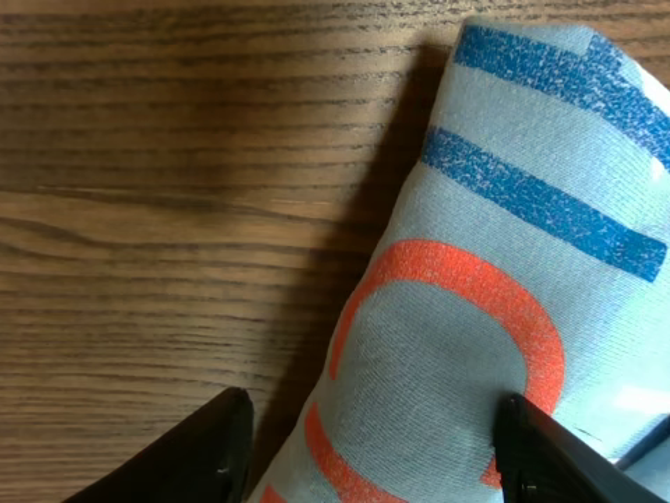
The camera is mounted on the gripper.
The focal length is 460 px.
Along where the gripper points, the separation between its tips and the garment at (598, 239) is 1.7 centimetres.
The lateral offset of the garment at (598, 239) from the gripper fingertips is 4.8 centimetres right.
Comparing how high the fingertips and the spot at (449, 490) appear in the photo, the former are higher.
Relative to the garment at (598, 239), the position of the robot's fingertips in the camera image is lower.
